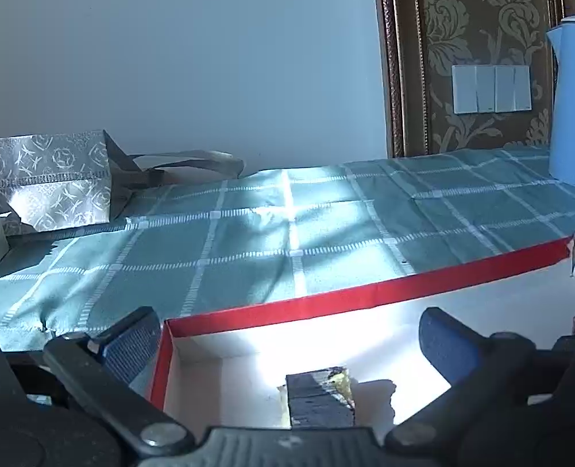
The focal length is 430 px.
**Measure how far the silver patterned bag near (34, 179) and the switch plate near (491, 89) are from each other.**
30.2 in

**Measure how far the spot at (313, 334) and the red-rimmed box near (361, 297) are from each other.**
1.6 in

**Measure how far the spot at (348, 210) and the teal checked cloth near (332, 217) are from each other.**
1.0 in

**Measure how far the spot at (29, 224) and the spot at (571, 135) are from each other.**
28.5 in

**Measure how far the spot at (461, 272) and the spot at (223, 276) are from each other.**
7.9 in

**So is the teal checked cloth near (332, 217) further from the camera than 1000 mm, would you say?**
Nope

